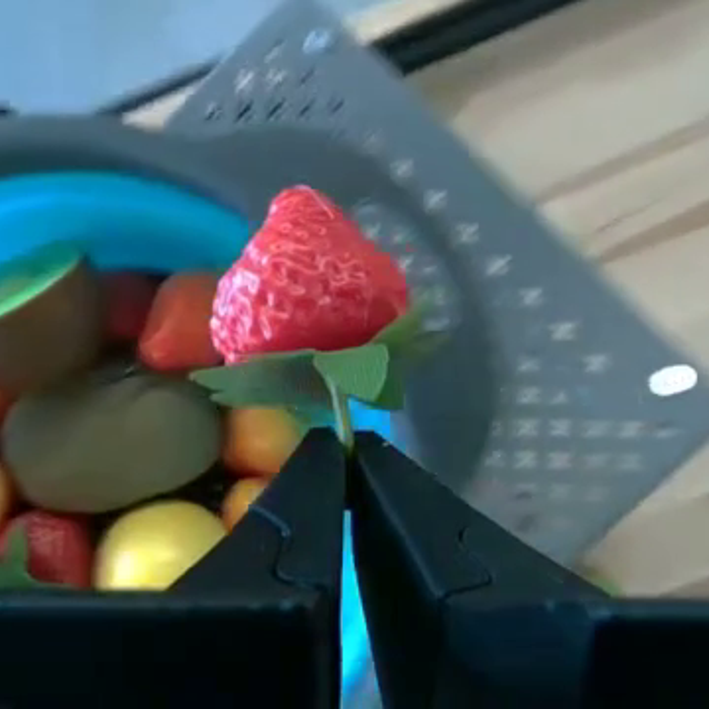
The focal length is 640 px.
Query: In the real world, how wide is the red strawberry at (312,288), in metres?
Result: It's about 0.030 m across.
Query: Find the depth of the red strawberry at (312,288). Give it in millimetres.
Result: That's 95 mm.
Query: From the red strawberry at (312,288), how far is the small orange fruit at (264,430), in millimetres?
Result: Around 114 mm, point to point.
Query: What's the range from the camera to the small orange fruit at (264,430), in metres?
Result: About 0.204 m.
